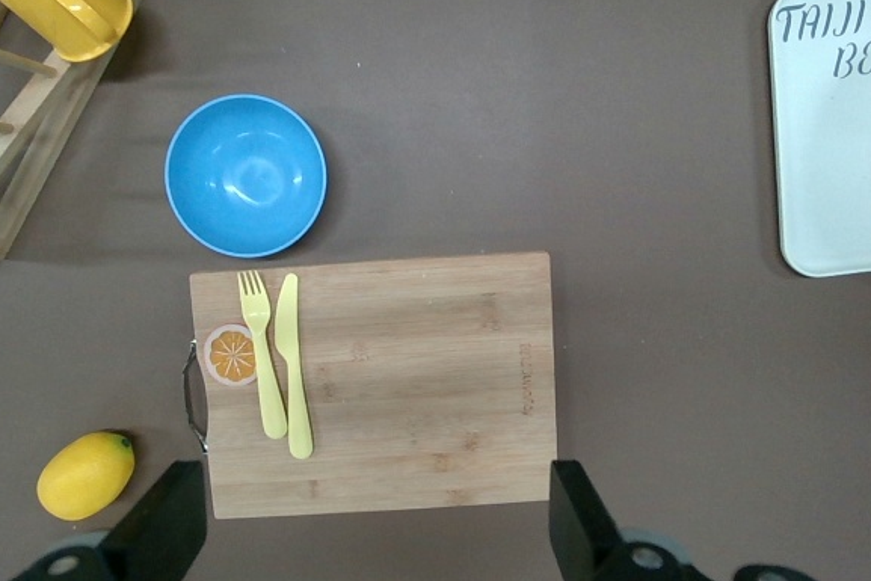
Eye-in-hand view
### Compared with the jaws, is the cutting board at (x=429, y=352) on the left or the right?
right

### How far must the end effector move forward until its tips are level with the blue bowl at (x=245, y=159)? I need it in centimetres.
approx. 36.8 cm

### Relative to the gripper, how far over to the left or right is the orange at (x=227, y=355)? I need it in centimetres.
16.3 cm left

### What left-right shift would put the TCP in line with the blue bowl at (x=245, y=159)? I need it in centimetres.
14.2 cm left

### As viewed from the wrist camera, by how much is the blue bowl at (x=245, y=159) above or below the gripper's line? I need it in centimetres.
11.4 cm up

### Quick check: fingertips to the orange at (x=227, y=355), along the approach axis, how far? I need it in centimetres.
approx. 36.8 cm

### If the gripper moves 48 cm in the direction it points, is it still short of the cutting board at (x=429, y=352), or not? (Y/N)
N

